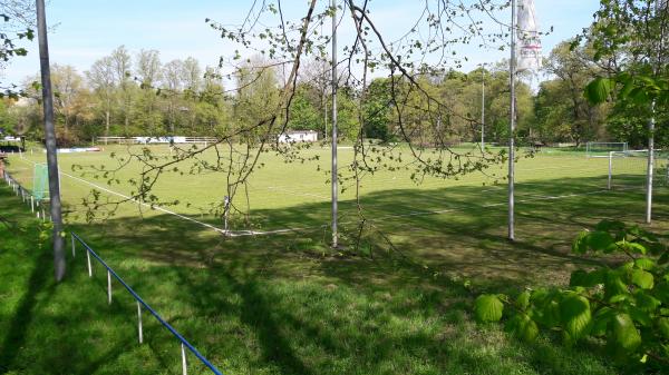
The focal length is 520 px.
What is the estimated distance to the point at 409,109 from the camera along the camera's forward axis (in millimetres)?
5500

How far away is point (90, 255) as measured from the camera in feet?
36.8

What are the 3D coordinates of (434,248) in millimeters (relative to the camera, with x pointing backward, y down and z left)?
(-12516, 1477, -2403)

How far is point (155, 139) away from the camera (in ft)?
16.5

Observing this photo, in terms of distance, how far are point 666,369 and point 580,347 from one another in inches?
137

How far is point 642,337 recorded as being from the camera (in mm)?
2449

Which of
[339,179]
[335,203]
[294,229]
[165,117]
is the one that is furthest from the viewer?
[294,229]

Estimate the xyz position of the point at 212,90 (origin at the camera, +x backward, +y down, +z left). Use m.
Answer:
(-4.55, -0.85, 1.07)

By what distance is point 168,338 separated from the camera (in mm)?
7051

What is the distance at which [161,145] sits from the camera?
495 cm

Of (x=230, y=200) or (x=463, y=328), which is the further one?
(x=463, y=328)

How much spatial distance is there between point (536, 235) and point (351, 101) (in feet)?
32.0

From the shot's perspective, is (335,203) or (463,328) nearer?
(463,328)

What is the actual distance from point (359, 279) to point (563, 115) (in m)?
62.6

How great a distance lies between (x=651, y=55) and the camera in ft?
30.7

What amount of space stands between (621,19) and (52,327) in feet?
33.9

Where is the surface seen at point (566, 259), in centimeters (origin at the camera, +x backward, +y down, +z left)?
(-1084, 151, -485)

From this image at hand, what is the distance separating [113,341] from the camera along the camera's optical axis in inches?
276

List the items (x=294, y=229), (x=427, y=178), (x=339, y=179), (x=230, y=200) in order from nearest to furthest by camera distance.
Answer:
(x=230, y=200) < (x=339, y=179) < (x=294, y=229) < (x=427, y=178)

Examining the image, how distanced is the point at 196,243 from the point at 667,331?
40.2ft

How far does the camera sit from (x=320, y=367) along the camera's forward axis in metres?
6.12

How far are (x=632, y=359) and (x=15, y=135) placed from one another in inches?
209

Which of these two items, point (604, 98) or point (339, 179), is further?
point (339, 179)
